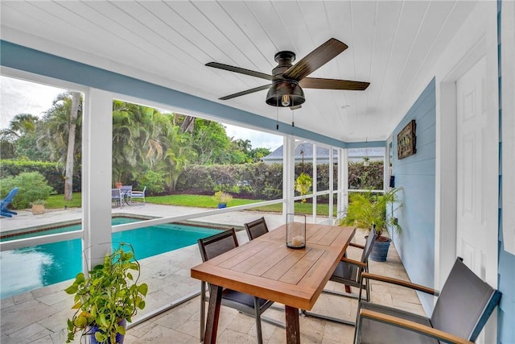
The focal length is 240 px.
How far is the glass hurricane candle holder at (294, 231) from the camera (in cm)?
269.7
